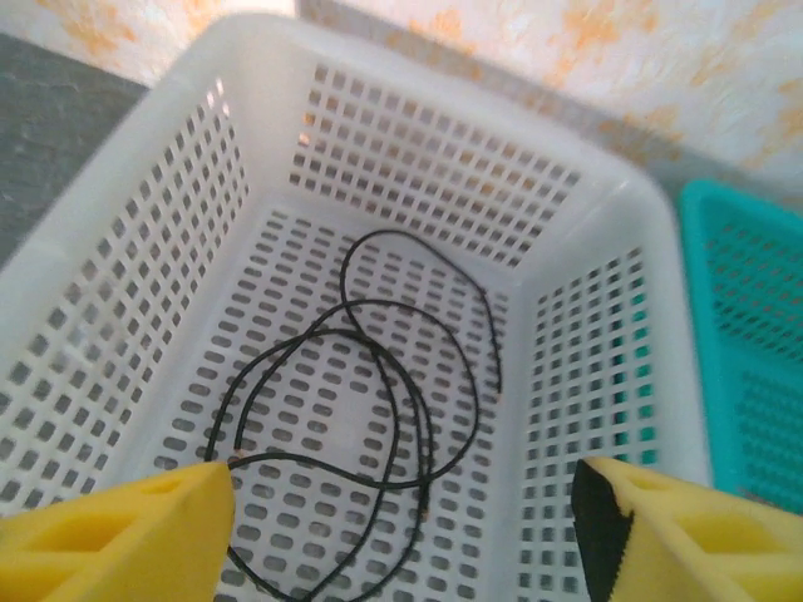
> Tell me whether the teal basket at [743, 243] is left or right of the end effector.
I'm going with right.
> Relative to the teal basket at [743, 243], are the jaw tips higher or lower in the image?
The jaw tips are lower in the image.
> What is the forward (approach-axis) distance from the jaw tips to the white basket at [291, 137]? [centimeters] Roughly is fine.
That'd be 24 cm.
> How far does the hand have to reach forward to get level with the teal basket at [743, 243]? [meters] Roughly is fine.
The teal basket at [743, 243]: 0.24 m.
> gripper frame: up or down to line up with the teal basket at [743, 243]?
Go down.
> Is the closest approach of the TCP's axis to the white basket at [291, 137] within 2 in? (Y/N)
N.
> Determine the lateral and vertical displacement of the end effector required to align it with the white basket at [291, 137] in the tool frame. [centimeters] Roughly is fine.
Shift 7 cm left and 3 cm up.
